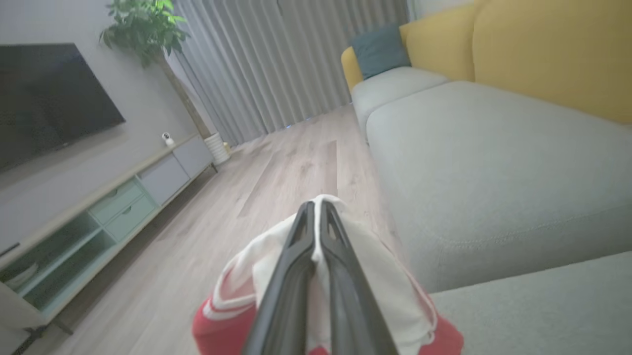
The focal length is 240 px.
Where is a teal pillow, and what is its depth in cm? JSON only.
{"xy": [378, 46], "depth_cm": 221.4}
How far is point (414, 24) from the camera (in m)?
2.021
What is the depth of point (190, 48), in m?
3.208
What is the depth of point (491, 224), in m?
0.443
